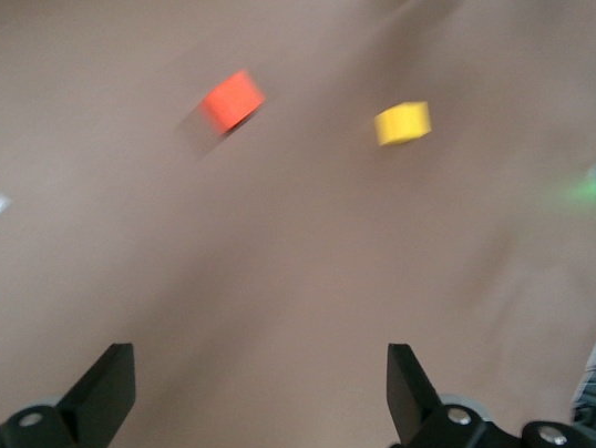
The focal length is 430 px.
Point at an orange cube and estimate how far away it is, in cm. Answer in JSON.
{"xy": [227, 105], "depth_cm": 53.0}
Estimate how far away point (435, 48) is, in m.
0.779
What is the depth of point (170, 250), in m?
0.530
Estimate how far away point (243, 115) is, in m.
0.540
